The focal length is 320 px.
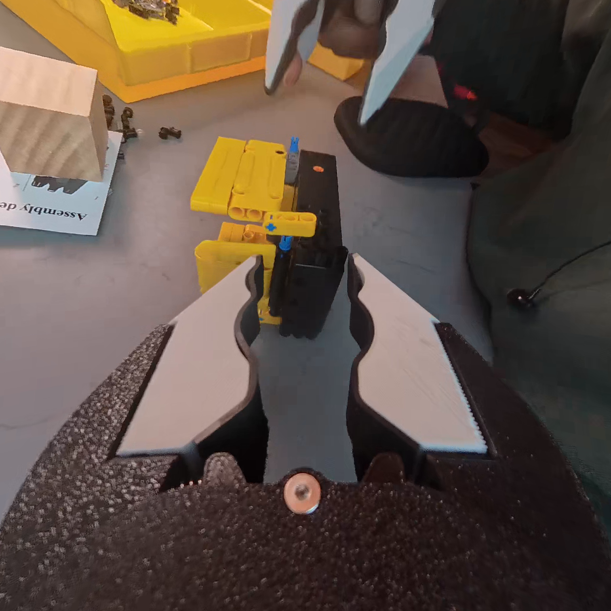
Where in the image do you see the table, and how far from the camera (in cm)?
[54, 322], 17.8 cm

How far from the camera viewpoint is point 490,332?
24.6cm

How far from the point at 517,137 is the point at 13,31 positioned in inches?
23.05

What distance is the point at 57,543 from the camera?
52 millimetres

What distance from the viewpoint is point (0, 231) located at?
0.645 feet

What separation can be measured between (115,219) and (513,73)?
37.7 centimetres

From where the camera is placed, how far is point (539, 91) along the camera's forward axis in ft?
0.994

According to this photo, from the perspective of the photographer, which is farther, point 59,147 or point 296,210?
point 59,147

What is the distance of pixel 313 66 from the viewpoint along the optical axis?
1.355 ft

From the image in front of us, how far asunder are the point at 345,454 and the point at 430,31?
23.2 cm

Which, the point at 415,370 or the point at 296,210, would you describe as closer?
the point at 415,370

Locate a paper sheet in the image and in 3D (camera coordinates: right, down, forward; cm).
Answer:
(21, 198), at (-17.7, -6.7, 20.0)

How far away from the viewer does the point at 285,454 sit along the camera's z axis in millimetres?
172

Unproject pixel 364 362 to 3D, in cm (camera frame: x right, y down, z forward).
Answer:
(1.5, 1.4, 8.2)

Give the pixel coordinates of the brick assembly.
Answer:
[268,223]

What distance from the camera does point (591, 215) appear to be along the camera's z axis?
0.627 feet

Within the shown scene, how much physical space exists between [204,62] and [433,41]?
0.213 metres

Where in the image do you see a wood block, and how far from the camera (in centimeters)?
[40, 112], 17.8 centimeters

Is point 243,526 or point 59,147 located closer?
point 243,526

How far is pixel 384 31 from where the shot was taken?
0.162 m

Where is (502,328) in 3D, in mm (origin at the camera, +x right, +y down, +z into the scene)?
(139, 16, 222)
